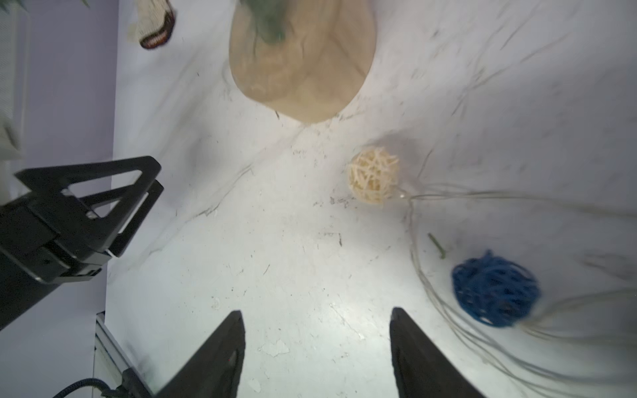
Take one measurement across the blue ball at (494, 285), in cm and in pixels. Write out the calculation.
Real span ≈ 2.9 cm
Edge pixels: (474, 318), (509, 261)
Span in pixels = √((509 - 474)² + (318 - 261)²) = 67 px
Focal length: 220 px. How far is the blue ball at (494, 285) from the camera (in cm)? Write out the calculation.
Depth = focal length · real span / span in pixels = 220 · 2.9 / 67 = 9.5 cm
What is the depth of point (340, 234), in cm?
16.5
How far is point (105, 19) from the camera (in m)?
0.488
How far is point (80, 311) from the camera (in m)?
0.479
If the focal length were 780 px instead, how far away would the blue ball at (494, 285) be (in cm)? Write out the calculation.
Depth = focal length · real span / span in pixels = 780 · 2.9 / 67 = 33.8 cm
